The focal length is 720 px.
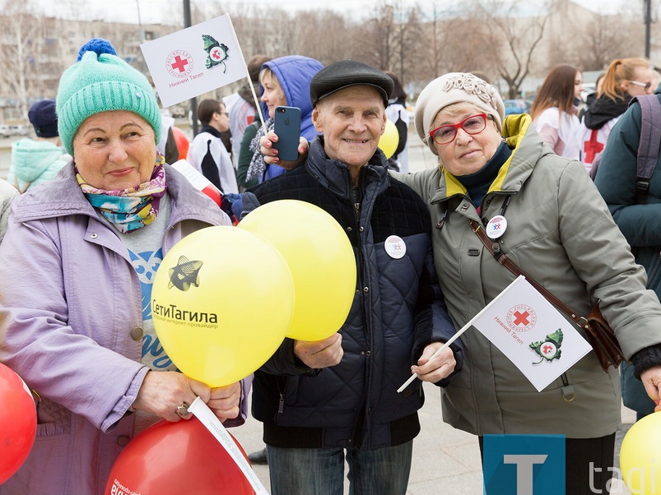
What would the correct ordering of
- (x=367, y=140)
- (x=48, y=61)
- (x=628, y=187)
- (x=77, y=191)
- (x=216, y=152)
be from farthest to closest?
(x=48, y=61) → (x=216, y=152) → (x=628, y=187) → (x=367, y=140) → (x=77, y=191)

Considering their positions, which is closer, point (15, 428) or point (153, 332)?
point (15, 428)

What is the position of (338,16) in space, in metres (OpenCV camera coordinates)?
(0.53, -14.78, 46.29)

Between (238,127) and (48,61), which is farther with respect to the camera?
(48,61)

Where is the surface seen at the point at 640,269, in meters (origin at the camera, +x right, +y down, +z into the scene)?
(1.12, 0.08, 2.57)

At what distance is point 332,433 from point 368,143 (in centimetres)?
108

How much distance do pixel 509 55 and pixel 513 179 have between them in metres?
63.3

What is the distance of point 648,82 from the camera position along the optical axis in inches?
243

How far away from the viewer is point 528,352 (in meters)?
2.53

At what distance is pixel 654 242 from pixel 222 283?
208 centimetres

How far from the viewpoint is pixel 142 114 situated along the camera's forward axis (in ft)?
7.46

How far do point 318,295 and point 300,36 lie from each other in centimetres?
4557

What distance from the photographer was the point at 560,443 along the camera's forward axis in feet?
8.98

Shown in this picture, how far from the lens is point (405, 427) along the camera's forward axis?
9.10 feet

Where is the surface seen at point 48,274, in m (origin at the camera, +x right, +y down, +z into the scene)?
(-0.81, 0.08, 2.13)

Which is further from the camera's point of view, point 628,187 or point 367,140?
point 628,187

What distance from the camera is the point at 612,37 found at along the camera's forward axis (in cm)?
5902

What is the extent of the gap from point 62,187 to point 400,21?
1475 inches

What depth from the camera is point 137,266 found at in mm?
2288

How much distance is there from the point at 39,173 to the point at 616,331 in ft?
14.6

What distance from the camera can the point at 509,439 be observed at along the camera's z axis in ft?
9.17

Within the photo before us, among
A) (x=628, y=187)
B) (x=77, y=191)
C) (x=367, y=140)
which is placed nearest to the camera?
(x=77, y=191)

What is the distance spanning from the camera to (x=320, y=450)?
2.71 meters
